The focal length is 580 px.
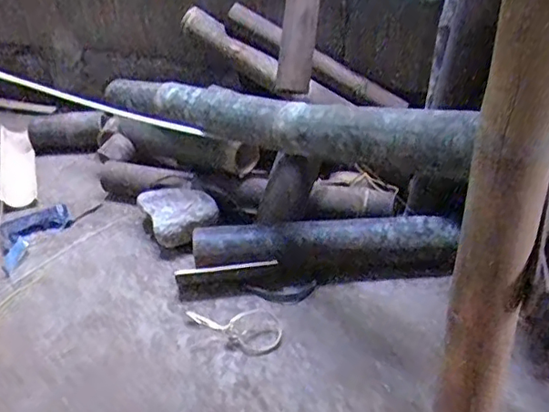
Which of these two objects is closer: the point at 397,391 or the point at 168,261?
the point at 397,391

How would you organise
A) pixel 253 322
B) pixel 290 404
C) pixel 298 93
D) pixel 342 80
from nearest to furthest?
pixel 290 404 → pixel 253 322 → pixel 298 93 → pixel 342 80

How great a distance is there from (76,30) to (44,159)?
0.282m

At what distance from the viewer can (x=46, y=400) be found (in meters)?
0.763

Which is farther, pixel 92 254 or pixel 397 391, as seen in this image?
pixel 92 254

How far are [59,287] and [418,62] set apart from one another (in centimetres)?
79.6

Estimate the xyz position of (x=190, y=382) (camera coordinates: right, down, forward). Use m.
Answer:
(-0.111, 0.234, 0.774)

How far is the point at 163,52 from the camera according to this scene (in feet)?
3.833

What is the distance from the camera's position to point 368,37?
1.277 metres

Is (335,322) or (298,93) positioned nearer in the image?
(335,322)

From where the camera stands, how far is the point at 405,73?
126.1 centimetres

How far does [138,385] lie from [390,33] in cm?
82.9

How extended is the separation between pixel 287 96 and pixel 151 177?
0.288m

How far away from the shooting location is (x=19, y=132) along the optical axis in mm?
1267

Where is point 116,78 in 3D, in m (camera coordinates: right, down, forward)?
(-0.335, -0.269, 1.232)

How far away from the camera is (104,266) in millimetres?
947

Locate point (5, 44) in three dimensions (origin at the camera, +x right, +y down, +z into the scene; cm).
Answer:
(-61.4, -36.8, 132.8)

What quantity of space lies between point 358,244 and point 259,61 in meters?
0.382

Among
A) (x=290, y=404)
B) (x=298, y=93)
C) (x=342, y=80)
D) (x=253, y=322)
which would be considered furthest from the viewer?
(x=342, y=80)

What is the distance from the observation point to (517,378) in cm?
73.9

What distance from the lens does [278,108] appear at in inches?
30.85

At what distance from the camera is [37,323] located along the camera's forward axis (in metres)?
0.862

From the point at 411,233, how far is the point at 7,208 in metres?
0.717
